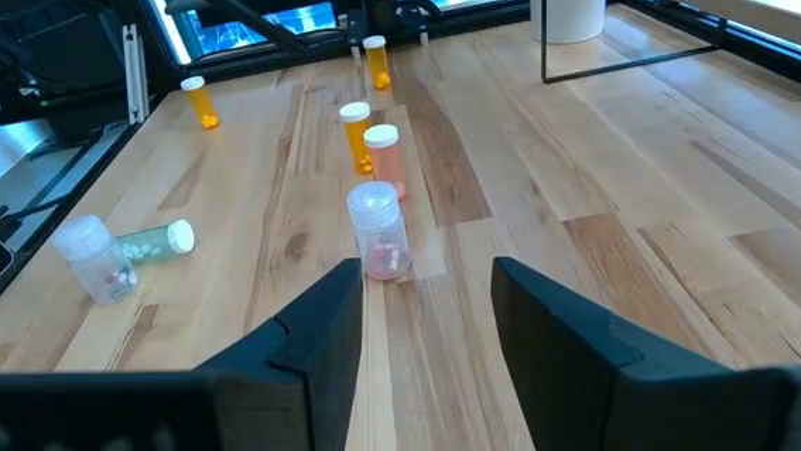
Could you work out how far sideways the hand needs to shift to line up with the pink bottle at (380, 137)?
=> Close to 0.020 meters left.
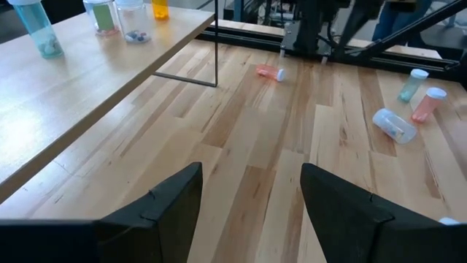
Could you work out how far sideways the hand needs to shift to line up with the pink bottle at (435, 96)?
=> Close to 0.323 meters right.
